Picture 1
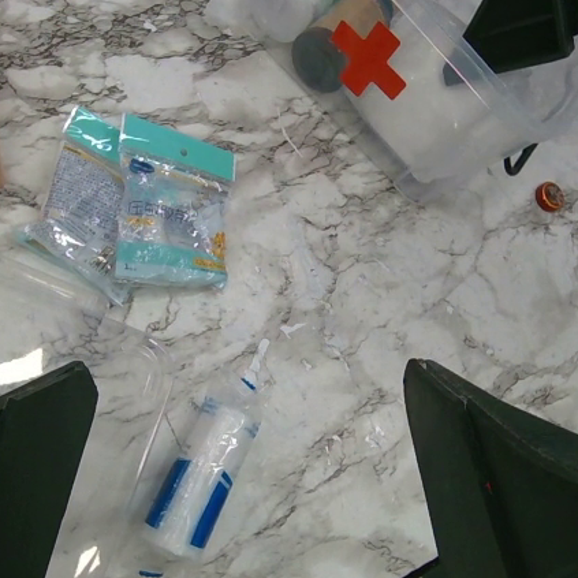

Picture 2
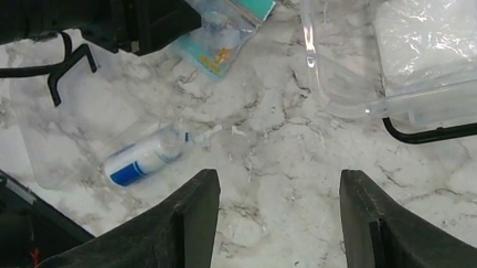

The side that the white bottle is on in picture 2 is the left.
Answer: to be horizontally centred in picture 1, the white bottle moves right.
